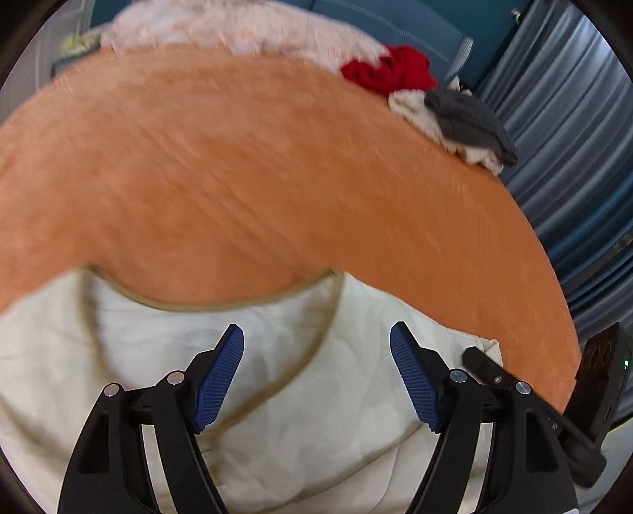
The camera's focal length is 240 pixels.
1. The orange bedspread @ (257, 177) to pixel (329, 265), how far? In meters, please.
0.116 metres
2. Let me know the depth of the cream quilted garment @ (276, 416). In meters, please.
0.119 metres
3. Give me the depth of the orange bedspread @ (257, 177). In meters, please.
0.230 metres
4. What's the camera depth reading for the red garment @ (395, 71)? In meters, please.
0.649 metres
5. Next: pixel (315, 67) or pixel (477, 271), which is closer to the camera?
Pixel (477, 271)
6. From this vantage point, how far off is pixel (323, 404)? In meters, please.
0.127 metres
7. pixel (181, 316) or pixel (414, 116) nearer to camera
Pixel (181, 316)
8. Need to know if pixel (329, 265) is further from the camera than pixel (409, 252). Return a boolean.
False
